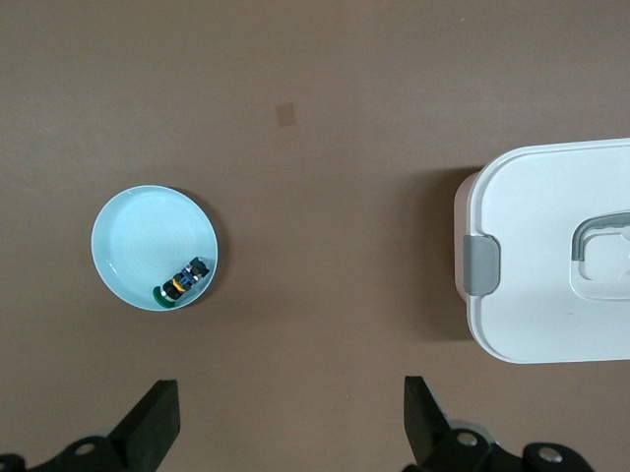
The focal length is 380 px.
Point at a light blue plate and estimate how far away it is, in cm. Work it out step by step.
Position in the image: (152, 230)
Edges: (92, 248), (217, 248)
Span in the image = 217 - 92 = 125 px
True span ≈ 18.2 cm
Distance = focal length * true span / span in the image = 380 * 18.2 / 125 = 55.3 cm
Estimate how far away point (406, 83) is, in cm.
51.6
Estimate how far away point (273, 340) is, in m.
0.58
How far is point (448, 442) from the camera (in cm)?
10.3
